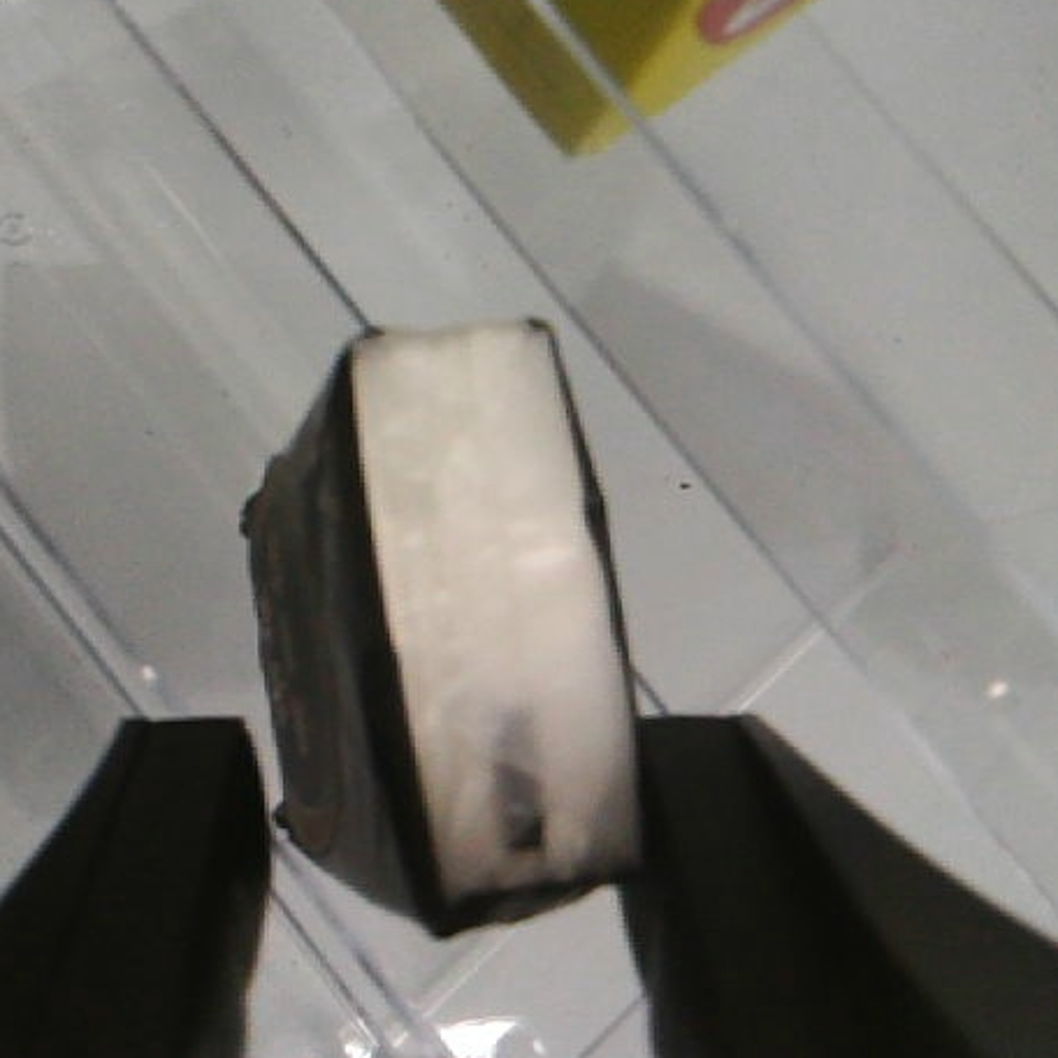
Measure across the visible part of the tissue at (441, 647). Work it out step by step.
Real size: about 5.4 cm
Opposite edges: (402, 332), (477, 928)
Apparent size = sqrt((477 - 402)^2 + (928 - 332)^2) = 601 px
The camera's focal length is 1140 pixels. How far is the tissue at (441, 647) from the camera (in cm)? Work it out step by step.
Distance = focal length * real size / apparent size = 1140 * 5.4 / 601 = 10.2 cm
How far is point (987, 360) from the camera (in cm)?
31.7
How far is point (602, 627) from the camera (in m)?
0.11
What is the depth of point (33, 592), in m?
0.24
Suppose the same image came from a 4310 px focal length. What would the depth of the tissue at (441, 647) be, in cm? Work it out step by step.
Distance = focal length * real size / apparent size = 4310 * 5.4 / 601 = 38.7 cm
